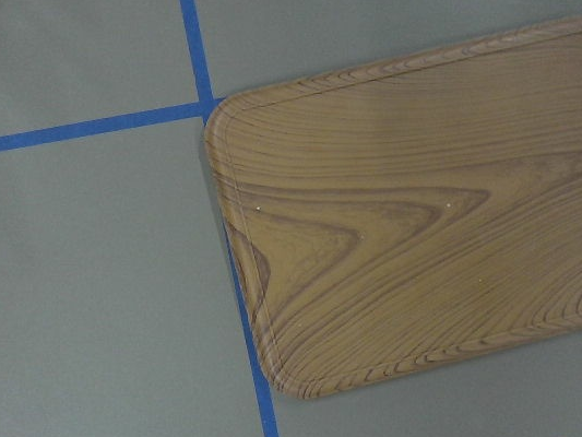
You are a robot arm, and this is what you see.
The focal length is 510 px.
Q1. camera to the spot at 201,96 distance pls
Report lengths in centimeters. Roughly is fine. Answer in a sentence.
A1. From the viewpoint of this photo, the spot at 201,96 is 35 cm away.

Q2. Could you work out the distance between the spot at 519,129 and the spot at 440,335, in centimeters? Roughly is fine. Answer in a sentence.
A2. A straight line from the spot at 519,129 to the spot at 440,335 would be 15 cm long.

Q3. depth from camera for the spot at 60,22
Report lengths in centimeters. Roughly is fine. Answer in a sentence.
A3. In camera coordinates, the spot at 60,22 has a depth of 35 cm.

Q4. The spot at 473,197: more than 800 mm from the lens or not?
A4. No.

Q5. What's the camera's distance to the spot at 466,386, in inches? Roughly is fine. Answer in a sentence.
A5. The estimated depth of the spot at 466,386 from the camera is 14 in.

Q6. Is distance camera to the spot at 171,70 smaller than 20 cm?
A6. No.

